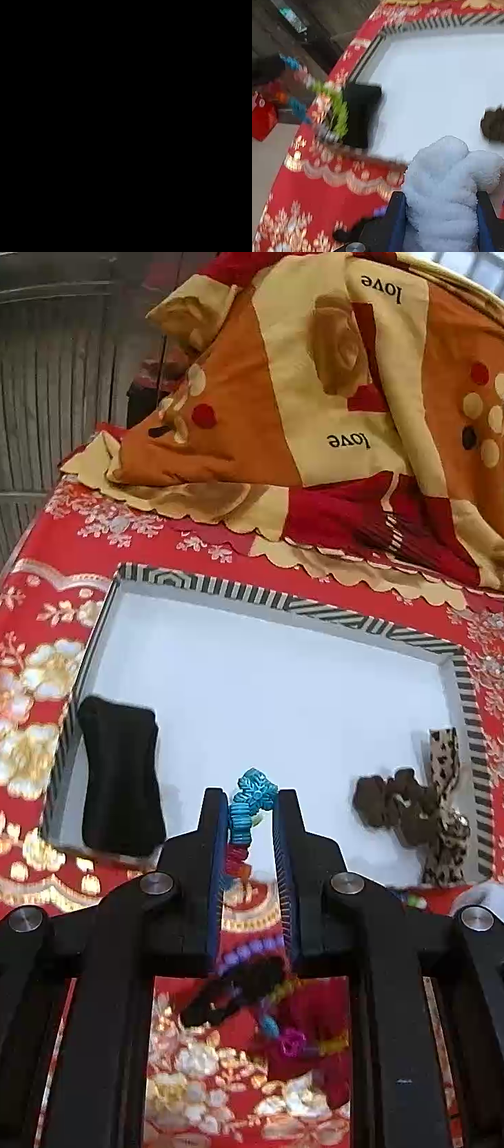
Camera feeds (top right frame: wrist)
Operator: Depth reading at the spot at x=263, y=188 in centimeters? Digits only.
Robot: 198.1
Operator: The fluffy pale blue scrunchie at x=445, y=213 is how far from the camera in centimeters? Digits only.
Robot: 10.4
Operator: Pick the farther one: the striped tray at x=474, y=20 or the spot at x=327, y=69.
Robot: spot at x=327, y=69
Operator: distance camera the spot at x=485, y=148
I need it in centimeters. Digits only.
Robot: 24.1
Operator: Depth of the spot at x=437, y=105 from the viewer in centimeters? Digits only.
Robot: 30.8
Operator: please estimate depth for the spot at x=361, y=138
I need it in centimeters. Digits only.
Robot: 32.4
